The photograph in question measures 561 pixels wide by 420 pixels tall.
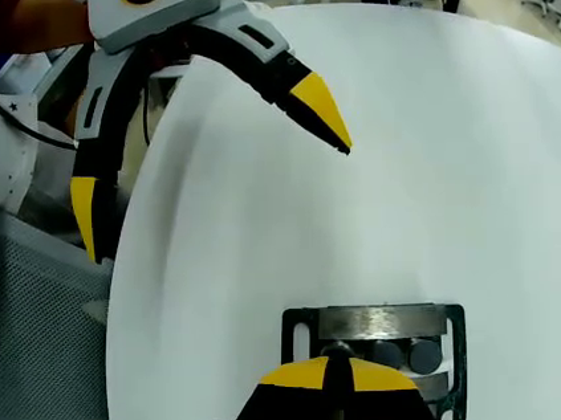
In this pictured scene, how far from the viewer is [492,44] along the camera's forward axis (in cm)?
31.1

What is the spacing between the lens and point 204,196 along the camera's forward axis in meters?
0.267

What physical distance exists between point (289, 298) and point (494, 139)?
0.267m

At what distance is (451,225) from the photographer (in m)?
0.207

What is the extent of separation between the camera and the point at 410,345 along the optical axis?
128mm

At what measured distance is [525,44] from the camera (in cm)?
30.8

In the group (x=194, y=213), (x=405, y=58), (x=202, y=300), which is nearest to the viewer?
(x=202, y=300)

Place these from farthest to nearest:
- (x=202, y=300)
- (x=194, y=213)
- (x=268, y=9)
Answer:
(x=268, y=9) → (x=194, y=213) → (x=202, y=300)

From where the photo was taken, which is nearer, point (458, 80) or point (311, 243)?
point (311, 243)

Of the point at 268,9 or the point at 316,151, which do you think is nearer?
the point at 316,151

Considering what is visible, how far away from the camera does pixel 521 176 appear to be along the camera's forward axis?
210mm

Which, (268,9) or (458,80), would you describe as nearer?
(458,80)

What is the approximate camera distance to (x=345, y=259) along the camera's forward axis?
0.214 m

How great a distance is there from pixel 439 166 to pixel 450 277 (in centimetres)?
10.7

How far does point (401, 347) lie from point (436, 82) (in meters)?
0.305

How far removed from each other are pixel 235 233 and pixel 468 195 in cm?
21.3

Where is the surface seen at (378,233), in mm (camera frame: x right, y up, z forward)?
(79, -19, 218)

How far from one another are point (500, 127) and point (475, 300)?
205 millimetres

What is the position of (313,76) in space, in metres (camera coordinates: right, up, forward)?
(0.016, 0.076, 0.146)

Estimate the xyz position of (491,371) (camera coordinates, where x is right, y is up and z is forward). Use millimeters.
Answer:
(160, -128, 147)

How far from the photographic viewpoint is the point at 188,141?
12.03 inches

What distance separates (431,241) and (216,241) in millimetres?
183

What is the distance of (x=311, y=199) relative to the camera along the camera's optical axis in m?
0.243
